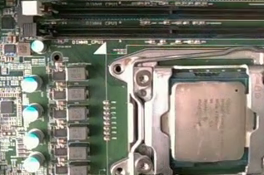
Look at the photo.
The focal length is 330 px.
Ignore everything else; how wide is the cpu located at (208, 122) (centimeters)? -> 4.2
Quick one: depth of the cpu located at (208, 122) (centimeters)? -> 17.5
